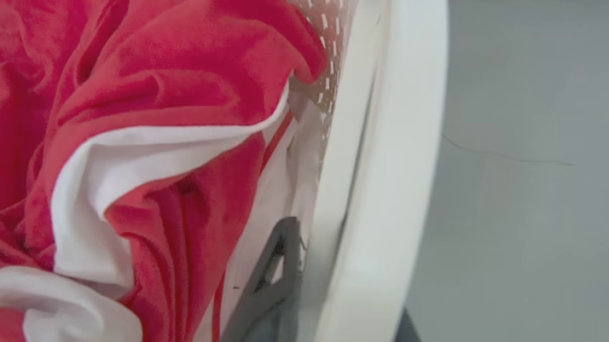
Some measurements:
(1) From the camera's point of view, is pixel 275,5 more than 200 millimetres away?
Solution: no
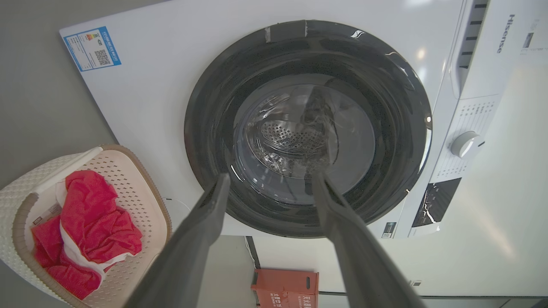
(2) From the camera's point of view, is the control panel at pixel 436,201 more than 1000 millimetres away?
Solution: no
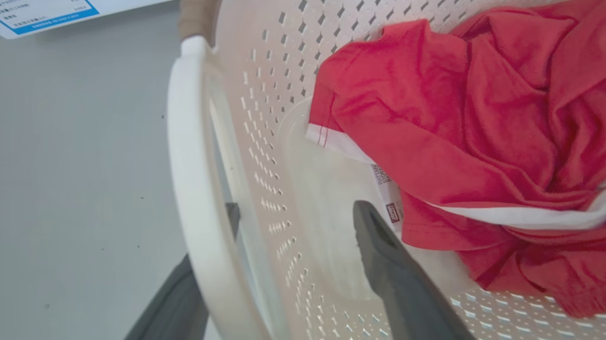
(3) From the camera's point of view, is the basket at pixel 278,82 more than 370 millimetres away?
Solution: no
